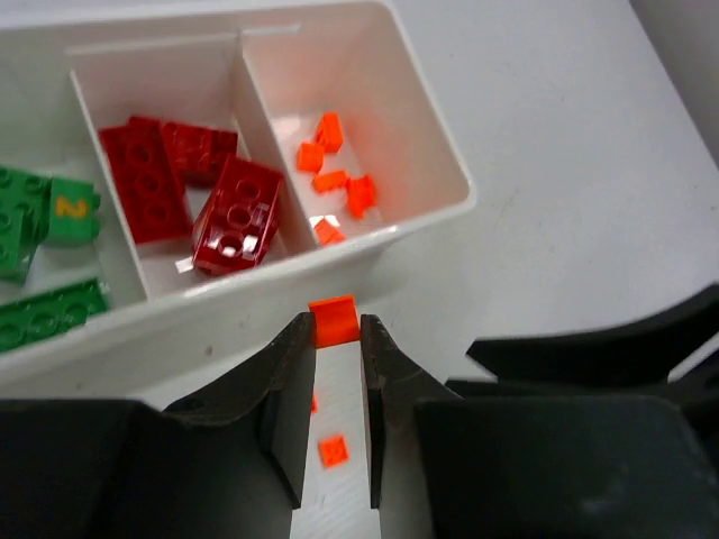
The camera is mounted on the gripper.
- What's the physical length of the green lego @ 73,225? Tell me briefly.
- I'd guess 3.3 centimetres.
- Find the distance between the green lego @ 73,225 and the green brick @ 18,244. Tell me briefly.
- Close to 2.6 centimetres.
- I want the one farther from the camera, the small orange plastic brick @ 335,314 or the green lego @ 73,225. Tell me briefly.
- The more distant is the green lego.
